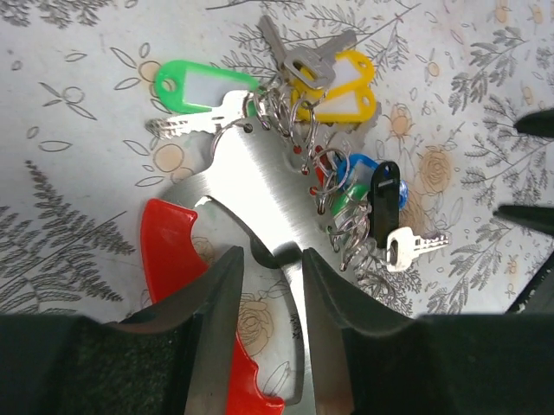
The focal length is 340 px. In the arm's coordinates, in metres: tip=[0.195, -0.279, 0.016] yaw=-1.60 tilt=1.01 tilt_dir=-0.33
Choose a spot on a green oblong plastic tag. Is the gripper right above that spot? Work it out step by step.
Green oblong plastic tag: at (189, 86)
Where the gripper would land: (266, 253)
Error right in the image: about -0.036 m
Error up in the image: about 0.071 m
Image right, in the arm's axes = (cos(yaw), sin(yaw)) = (cos(-1.60), sin(-1.60)) = (-0.029, -1.000)
Image up, in the arm's axes = (-sin(yaw), cos(yaw)) = (1.000, -0.029)
Move = error right * image right + error up * image up = -0.036 * (-0.029, -1.000) + 0.071 * (1.000, -0.029) = (0.072, 0.034) m
Goal = tip + move = (0.195, -0.279) + (0.072, 0.034) = (0.267, -0.245) m
Distance to move = sqrt(0.072^2 + 0.034^2) = 0.080 m
Lined up (within 0.02 m)? 0.080 >= 0.02, so no
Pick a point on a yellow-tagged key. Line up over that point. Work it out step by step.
Yellow-tagged key: at (355, 71)
Where the gripper would land: (266, 253)
Error right in the image: about 0.049 m
Error up in the image: about 0.095 m
Image right, in the arm's axes = (cos(yaw), sin(yaw)) = (cos(-1.60), sin(-1.60)) = (-0.029, -1.000)
Image up, in the arm's axes = (-sin(yaw), cos(yaw)) = (1.000, -0.029)
Move = error right * image right + error up * image up = 0.049 * (-0.029, -1.000) + 0.095 * (1.000, -0.029) = (0.094, -0.052) m
Goal = tip + move = (0.195, -0.279) + (0.094, -0.052) = (0.289, -0.331) m
Distance to move = sqrt(0.094^2 + (-0.052)^2) = 0.107 m
Lined up already (within 0.02 m)? 0.107 >= 0.02, so no
